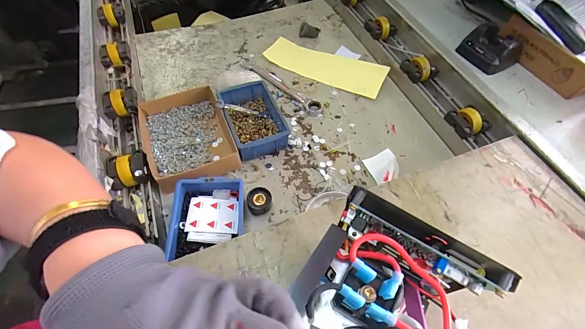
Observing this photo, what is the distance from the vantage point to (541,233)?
35.5 centimetres

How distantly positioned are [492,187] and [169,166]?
1.609 ft

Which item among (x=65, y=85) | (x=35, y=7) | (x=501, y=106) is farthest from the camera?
(x=65, y=85)

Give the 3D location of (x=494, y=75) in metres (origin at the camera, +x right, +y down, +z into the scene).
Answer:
(0.363, -0.160, 0.510)

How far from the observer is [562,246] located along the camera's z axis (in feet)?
1.135

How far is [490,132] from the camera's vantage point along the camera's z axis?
501 millimetres

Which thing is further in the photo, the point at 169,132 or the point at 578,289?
the point at 169,132

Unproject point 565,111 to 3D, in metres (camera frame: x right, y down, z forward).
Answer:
(0.454, -0.088, 0.471)

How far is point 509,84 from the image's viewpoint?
0.501m

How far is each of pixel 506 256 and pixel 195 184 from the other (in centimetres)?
41.7

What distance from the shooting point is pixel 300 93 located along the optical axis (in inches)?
23.57

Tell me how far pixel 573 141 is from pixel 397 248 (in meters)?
0.453

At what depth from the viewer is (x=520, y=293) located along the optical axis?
0.319m

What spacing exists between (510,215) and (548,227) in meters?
0.041

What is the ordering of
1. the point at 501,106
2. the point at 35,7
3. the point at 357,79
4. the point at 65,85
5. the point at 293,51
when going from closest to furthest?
the point at 501,106
the point at 357,79
the point at 293,51
the point at 35,7
the point at 65,85

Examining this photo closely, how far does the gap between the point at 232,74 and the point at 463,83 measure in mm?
464

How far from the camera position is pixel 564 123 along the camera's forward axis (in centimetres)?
45.6

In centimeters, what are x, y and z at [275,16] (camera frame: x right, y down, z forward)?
(-4.4, -38.5, 73.9)

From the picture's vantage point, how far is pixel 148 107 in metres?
0.516

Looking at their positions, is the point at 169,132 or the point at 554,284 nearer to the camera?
the point at 554,284

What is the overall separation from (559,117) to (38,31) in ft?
5.897

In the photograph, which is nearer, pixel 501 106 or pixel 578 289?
pixel 578 289

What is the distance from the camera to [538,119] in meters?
0.460
